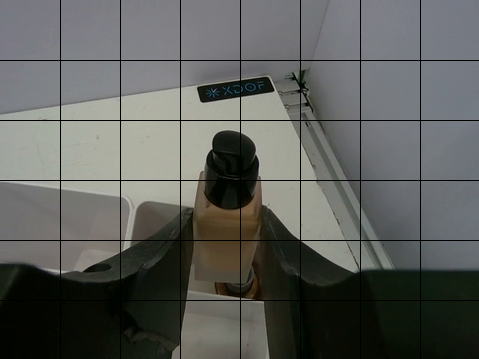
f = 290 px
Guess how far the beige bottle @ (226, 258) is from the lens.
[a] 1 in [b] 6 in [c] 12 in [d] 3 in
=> b
